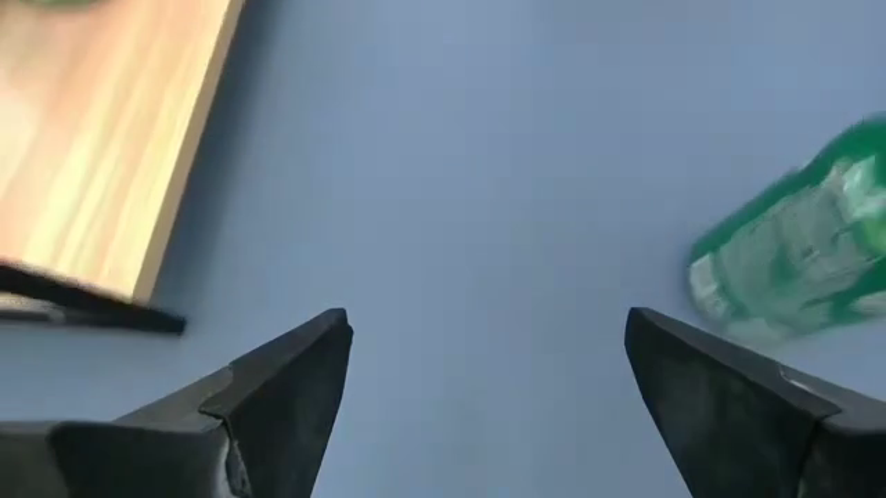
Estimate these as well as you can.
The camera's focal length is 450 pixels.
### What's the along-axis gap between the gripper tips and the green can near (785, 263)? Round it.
6 centimeters

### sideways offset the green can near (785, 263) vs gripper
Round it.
12 centimeters to the right

